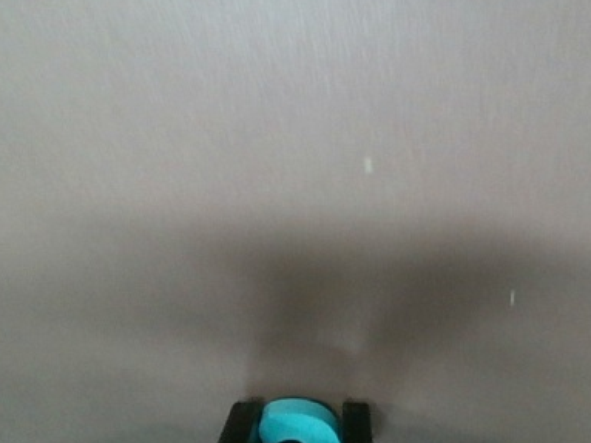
What's the distance to the spot at pixel (247, 167) from the camera position? (in millimetres)
Answer:
153 millimetres
I'd like the distance from the camera to the spot at pixel (264, 215). (in millimetres)
Answer:
155 millimetres
So how far away from us is the spot at pixel (465, 294) in this picture? (in millimetres)
Answer:
155 millimetres
What distance is the spot at pixel (42, 260) from the camera at? (in millimetres)
Answer:
161 millimetres
Report the point-to-point distance between the spot at pixel (264, 215) and the spot at pixel (445, 426). (in millimetres)
Answer:
76 millimetres
From the spot at pixel (247, 167), how far is the spot at pixel (465, 294)? (in millimetres)
Answer:
65 millimetres
Give me the range from the camera to the spot at pixel (36, 169). (in millimetres)
Answer:
157 millimetres
Determine whether the spot at pixel (445, 426) is located at a distance greater than 300 millimetres from the camera.
Answer:
No
